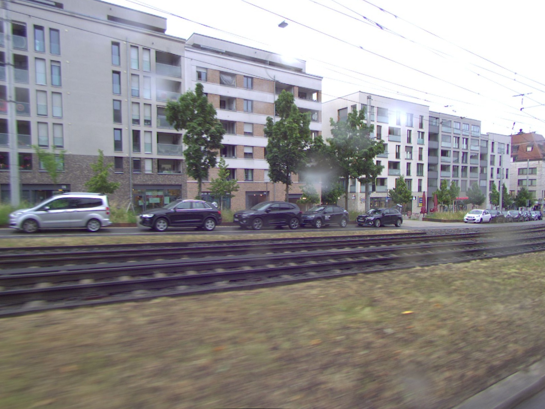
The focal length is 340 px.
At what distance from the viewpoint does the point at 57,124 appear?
1251 inches

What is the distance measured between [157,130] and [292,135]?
71.5ft

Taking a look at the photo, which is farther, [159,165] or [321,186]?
[321,186]

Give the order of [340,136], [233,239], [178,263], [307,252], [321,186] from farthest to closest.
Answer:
[321,186]
[340,136]
[233,239]
[307,252]
[178,263]

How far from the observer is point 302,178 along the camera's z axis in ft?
164

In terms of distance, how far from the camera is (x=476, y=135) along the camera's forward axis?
7733cm

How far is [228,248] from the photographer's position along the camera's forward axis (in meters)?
11.0

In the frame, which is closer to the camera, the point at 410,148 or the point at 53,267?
the point at 53,267

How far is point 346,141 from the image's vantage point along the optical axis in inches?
1100

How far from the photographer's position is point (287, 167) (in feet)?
80.1

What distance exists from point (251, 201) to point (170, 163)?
14.1 metres

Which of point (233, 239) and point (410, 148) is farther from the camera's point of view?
point (410, 148)

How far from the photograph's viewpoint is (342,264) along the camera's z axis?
7.45m

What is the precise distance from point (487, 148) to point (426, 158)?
2461 centimetres

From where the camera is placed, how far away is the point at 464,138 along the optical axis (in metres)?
75.1

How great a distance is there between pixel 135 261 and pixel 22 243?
4.27m

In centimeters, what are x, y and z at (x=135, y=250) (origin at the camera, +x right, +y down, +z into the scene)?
(-394, 126, 937)

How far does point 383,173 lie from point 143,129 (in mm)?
40835

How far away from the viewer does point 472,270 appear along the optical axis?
271 inches

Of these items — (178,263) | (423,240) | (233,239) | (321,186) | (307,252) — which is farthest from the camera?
(321,186)

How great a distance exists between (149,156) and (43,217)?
2368cm

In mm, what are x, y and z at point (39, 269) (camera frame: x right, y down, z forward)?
(-4541, 1203, 6268)

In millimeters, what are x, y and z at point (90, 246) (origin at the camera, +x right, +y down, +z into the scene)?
(-5278, 1175, 9450)
